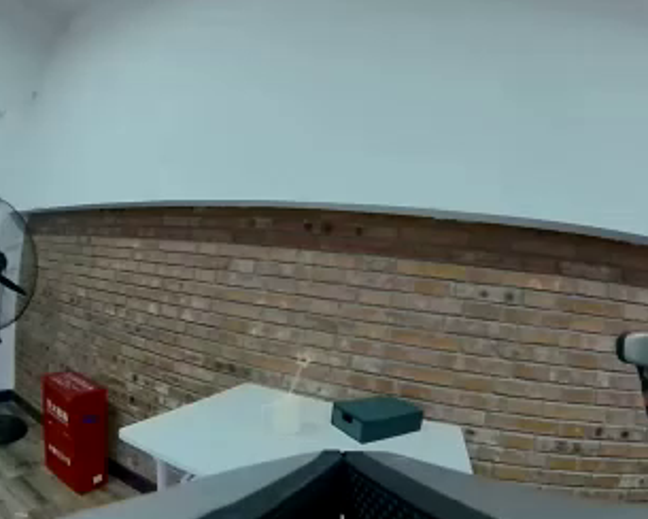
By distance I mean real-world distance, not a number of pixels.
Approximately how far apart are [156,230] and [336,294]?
3.121ft

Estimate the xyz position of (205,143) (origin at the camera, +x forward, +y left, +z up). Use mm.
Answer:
(1253, 482, 478)

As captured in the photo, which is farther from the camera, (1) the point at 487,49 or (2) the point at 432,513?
(1) the point at 487,49

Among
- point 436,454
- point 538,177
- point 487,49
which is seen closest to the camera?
point 436,454

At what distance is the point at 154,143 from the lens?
4.457 feet

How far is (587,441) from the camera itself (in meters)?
0.776

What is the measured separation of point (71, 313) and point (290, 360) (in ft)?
4.803

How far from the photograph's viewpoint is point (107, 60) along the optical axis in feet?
5.457

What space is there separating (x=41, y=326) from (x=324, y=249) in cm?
202.7

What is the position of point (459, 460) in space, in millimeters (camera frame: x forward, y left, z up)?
(686, -351, -510)

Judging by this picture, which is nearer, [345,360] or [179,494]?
[179,494]

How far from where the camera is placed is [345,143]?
1057 mm

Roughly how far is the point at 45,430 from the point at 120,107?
5.807 feet

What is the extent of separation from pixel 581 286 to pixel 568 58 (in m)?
0.778

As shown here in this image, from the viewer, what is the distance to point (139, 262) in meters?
1.467

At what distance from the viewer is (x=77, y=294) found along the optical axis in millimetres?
1615

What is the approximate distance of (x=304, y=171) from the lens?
42.83 inches

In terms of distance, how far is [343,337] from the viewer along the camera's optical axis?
3.603ft

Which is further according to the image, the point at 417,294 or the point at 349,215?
the point at 349,215

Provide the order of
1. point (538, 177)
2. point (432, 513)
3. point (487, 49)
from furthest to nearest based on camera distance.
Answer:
point (487, 49)
point (538, 177)
point (432, 513)

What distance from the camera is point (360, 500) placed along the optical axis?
0.253ft

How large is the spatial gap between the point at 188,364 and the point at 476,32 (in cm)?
171.8

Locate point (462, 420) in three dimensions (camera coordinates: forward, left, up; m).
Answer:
(0.925, -0.459, -0.524)
